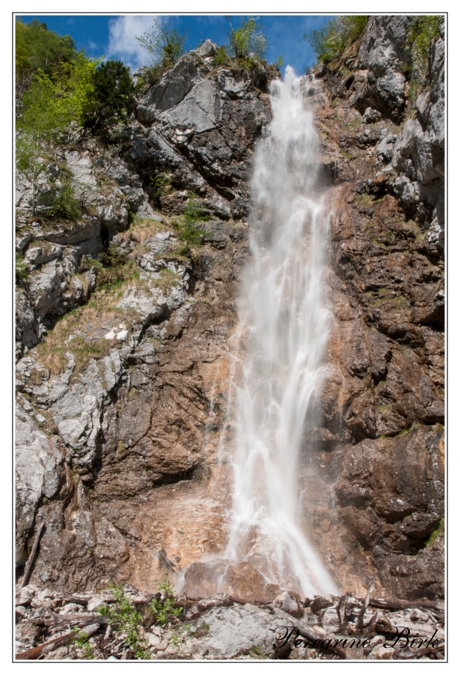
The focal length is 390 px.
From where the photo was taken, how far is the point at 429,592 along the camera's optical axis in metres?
7.38

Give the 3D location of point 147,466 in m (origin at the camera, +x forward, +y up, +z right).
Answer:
(10.09, -3.32, -2.13)

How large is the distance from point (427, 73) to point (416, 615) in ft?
39.9

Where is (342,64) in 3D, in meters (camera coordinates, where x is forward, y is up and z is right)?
(19.12, 13.31, 5.50)

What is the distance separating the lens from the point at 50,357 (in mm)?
10438

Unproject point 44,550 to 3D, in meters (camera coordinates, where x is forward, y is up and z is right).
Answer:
(7.85, -4.27, -3.72)

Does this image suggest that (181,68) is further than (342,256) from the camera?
Yes

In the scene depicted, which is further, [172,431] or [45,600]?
[172,431]

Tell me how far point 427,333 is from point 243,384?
16.7 ft

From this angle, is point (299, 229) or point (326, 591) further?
point (299, 229)

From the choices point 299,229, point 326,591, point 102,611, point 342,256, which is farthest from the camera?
point 299,229

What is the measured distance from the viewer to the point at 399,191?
12008 mm

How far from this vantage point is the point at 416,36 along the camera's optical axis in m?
13.0

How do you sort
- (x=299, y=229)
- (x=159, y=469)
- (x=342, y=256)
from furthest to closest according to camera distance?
(x=299, y=229)
(x=342, y=256)
(x=159, y=469)

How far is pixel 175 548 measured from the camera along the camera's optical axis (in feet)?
28.2

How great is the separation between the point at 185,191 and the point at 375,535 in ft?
47.5

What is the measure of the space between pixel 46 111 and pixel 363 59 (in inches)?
542

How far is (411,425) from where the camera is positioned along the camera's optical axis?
8.99m

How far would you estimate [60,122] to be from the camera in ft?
48.5

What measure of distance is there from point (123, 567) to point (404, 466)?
639cm

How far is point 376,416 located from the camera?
9.47m

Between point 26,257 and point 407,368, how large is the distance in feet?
35.1

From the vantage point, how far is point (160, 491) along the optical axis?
394 inches
